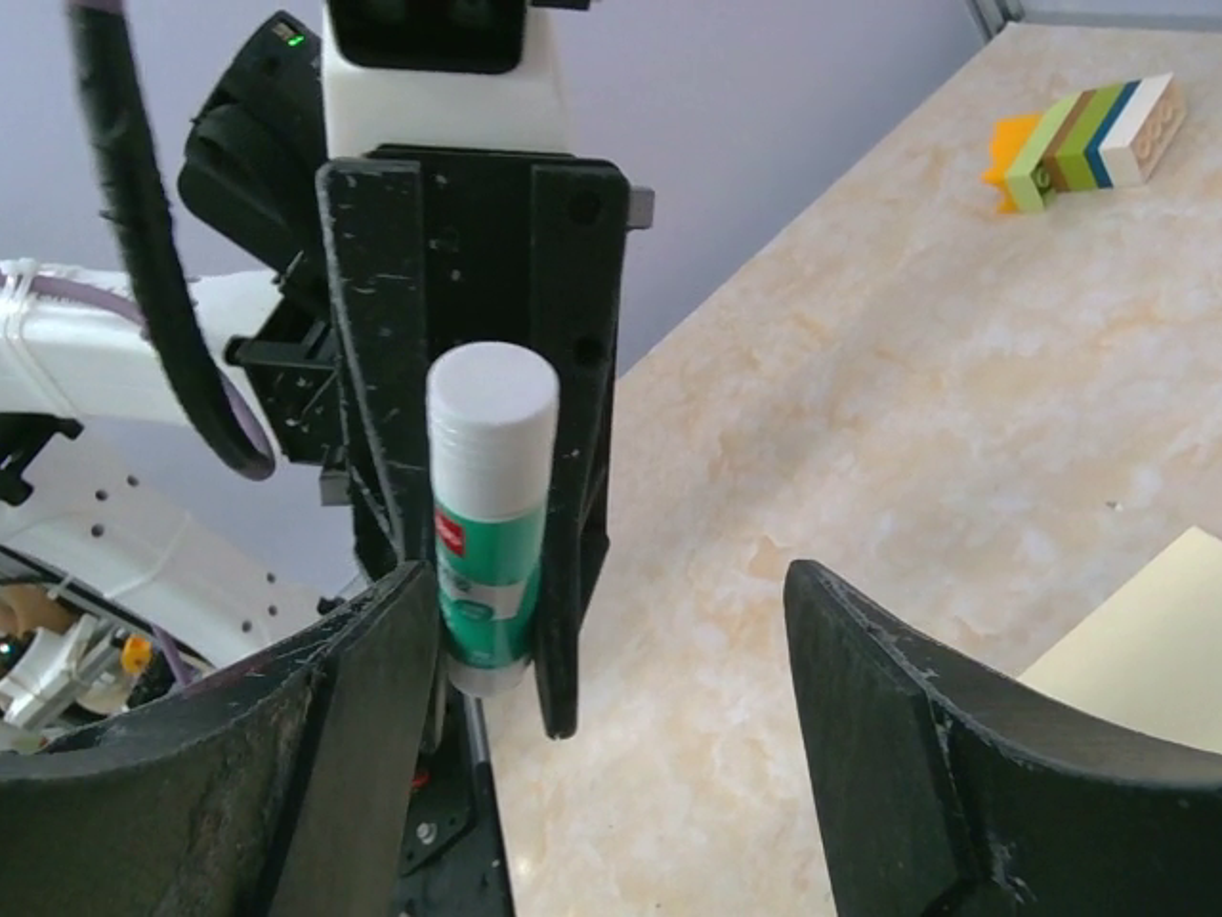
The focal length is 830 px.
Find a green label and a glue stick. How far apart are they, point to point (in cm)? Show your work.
Green label: at (484, 549), depth ~ 13.9 cm
Glue stick: at (489, 383), depth ~ 12.6 cm
Difference across the image ~ 2.7 cm
Depth difference = 13.9 - 12.6 = 1.3 cm
Total distance = sqrt(difference across the image**2 + depth difference**2) = sqrt(2.7**2 + 1.3**2) = 3.0 cm
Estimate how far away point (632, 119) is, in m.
0.751
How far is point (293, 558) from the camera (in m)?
0.873
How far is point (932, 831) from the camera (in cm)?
7.9
